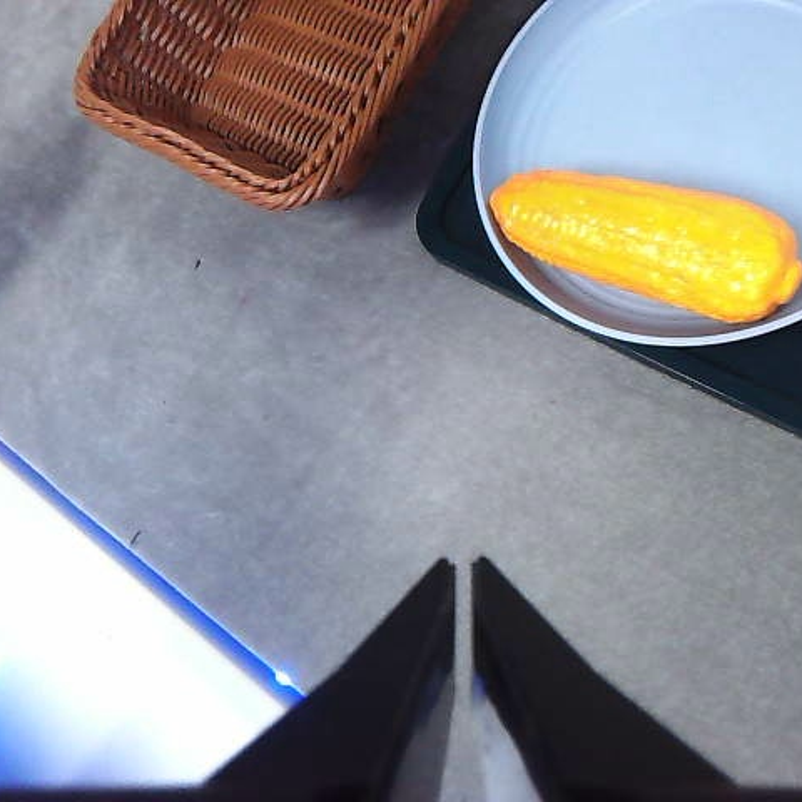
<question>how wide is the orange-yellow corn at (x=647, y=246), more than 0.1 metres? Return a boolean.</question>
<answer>false</answer>
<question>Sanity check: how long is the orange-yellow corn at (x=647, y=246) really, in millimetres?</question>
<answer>133 millimetres</answer>
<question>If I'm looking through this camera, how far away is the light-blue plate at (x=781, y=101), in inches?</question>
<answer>13.3 inches</answer>
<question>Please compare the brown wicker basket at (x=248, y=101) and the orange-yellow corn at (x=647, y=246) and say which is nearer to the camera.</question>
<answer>the orange-yellow corn</answer>
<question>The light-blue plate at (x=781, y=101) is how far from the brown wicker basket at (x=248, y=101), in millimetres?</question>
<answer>287 millimetres</answer>
